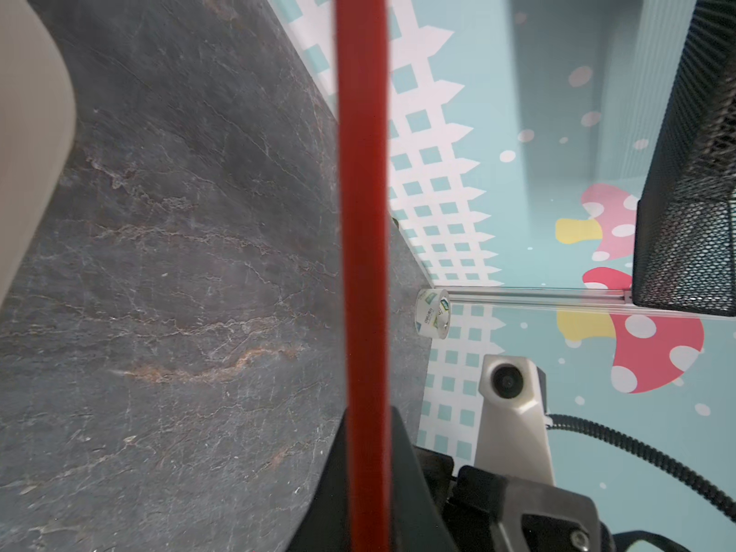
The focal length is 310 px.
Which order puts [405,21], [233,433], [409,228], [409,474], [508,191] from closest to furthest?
[409,474] < [233,433] < [405,21] < [508,191] < [409,228]

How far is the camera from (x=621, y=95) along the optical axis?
0.36 meters

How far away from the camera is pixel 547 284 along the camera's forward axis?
697mm

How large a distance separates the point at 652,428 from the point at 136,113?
847mm

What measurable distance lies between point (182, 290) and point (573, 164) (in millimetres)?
510

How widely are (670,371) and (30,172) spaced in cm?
88.8

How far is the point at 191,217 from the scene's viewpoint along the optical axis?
0.796ft

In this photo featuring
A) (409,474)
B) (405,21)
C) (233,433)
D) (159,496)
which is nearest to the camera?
(409,474)

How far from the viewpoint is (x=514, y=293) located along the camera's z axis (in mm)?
747

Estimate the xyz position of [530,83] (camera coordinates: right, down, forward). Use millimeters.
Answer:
(192, -215, 370)

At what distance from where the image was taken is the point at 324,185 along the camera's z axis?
1.311ft

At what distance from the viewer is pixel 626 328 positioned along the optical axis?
65.1 cm

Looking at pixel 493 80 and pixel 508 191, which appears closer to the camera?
pixel 493 80

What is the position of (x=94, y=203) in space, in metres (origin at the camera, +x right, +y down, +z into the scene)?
(-0.172, -0.043, 0.187)

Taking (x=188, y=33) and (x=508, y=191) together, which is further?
(x=508, y=191)

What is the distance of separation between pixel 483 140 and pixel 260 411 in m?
0.43

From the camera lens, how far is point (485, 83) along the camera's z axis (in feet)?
1.24

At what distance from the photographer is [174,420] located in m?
0.23

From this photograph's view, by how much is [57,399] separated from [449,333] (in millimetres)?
766

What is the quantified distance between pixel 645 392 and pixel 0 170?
87.5 cm

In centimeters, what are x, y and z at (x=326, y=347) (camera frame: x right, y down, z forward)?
(-5.4, 8.7, 40.1)

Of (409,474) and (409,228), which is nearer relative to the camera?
(409,474)

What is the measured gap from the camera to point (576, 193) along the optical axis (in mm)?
486
